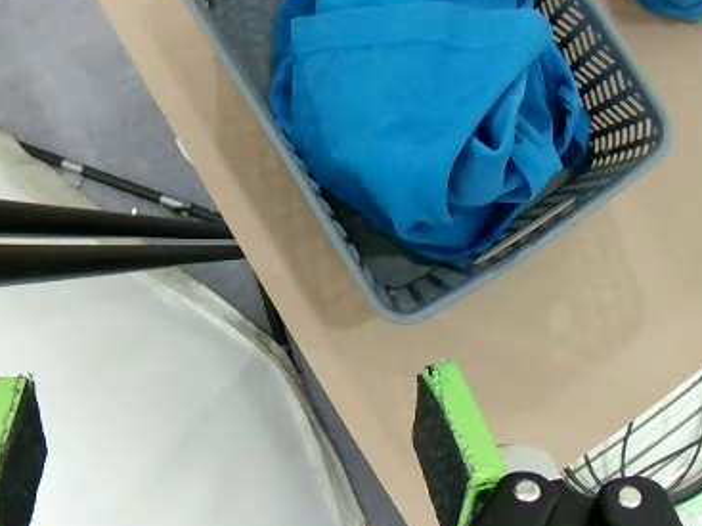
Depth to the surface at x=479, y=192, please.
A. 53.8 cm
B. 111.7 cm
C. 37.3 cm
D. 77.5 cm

C

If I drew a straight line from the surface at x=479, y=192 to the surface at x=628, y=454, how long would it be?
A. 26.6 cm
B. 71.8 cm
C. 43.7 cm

C

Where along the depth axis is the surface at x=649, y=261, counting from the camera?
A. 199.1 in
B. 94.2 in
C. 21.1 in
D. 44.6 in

C

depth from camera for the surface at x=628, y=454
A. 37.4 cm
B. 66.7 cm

B

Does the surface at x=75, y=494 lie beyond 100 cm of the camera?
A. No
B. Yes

A

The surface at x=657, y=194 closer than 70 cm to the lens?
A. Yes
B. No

A

